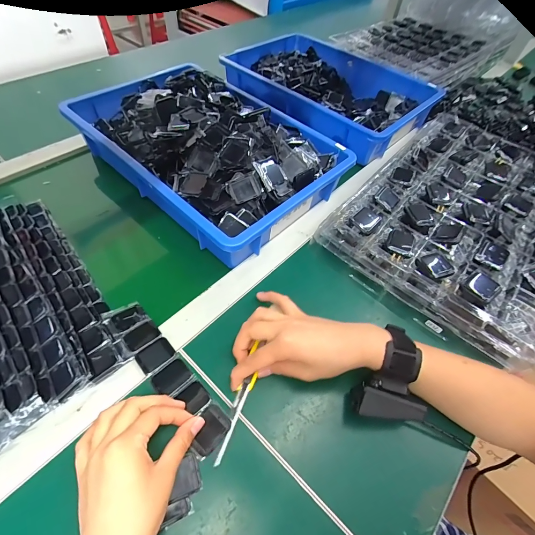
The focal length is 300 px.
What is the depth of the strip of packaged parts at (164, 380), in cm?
33.8
